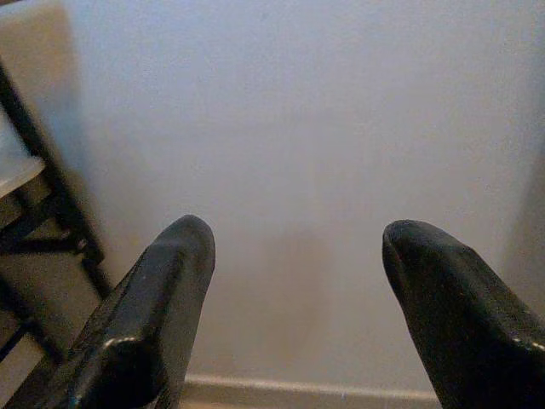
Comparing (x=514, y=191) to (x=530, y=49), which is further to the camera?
(x=514, y=191)

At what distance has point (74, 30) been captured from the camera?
421 mm

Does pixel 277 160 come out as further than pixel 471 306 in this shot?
Yes

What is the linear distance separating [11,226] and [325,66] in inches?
18.79

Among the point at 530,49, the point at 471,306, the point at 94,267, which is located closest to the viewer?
the point at 471,306

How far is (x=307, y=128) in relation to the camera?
44.3 centimetres

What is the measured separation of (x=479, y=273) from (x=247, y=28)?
1.281ft

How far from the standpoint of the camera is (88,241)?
0.592 meters

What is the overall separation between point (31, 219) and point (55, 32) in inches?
10.29

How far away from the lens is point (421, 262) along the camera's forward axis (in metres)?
0.079

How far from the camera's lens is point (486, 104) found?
0.393 m

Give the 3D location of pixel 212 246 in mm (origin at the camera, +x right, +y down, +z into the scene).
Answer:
(-18, 14, 101)

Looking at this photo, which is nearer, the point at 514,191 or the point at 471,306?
the point at 471,306

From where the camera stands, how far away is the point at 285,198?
50.4 centimetres

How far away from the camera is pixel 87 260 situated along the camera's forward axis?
2.021ft

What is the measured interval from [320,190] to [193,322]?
0.421 metres

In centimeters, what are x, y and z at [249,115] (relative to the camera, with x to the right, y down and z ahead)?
(-3.0, -10.9, 44.6)

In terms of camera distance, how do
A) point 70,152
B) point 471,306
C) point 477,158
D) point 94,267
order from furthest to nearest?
point 94,267 > point 70,152 > point 477,158 > point 471,306

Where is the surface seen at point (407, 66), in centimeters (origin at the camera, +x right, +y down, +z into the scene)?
(15.0, -14.8, 38.5)

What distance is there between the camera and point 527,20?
13.58 inches

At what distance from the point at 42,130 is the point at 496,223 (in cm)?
66.2

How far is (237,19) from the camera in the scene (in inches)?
15.25

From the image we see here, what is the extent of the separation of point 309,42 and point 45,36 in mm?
327
